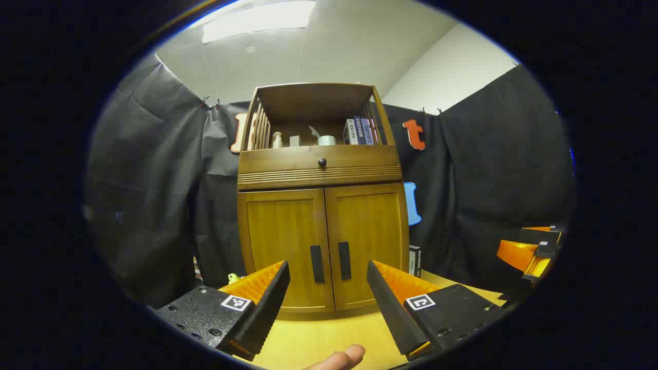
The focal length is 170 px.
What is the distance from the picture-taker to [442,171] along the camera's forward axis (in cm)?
93.5

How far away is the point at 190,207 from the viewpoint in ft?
1.93

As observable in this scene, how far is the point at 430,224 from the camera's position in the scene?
35.98 inches

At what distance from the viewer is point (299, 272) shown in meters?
0.43

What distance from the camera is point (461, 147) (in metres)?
0.91

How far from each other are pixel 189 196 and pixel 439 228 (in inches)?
58.17

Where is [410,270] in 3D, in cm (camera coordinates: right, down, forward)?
(36.5, 41.8, 57.5)

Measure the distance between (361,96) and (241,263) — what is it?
1.23 metres

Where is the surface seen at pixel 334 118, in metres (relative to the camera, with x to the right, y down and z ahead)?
(0.038, -0.477, 0.920)

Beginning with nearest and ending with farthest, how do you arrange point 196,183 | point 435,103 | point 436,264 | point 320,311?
point 320,311 → point 196,183 → point 436,264 → point 435,103

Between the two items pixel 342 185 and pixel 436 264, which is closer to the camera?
pixel 342 185

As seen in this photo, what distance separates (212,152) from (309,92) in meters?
0.67

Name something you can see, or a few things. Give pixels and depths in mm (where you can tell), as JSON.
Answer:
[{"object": "pale wooden tabletop", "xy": [318, 339]}, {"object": "brown wooden double-door shoe cabinet", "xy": [323, 205], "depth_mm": 481}, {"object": "open shelf", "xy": [318, 121], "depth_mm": 937}]

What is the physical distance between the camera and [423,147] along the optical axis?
1.01 meters

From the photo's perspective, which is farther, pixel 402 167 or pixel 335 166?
pixel 402 167

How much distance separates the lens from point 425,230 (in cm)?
91.4

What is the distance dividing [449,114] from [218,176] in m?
1.73

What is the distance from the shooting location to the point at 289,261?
43.7cm
